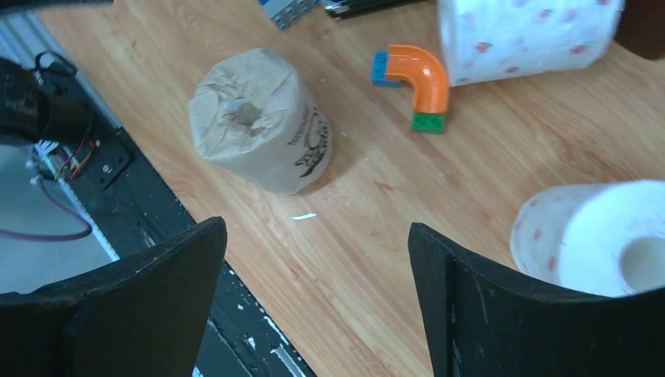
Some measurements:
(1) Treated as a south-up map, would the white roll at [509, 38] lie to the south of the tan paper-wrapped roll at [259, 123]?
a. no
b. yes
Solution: b. yes
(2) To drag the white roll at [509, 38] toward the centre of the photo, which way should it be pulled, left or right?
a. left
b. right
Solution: a. left
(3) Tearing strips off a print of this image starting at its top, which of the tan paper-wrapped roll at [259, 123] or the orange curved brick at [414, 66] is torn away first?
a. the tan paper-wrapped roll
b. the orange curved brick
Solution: b. the orange curved brick
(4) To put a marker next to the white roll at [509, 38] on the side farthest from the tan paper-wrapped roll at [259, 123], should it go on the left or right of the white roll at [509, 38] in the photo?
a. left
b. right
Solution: b. right
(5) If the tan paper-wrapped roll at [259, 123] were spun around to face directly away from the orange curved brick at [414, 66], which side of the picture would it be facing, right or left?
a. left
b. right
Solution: a. left
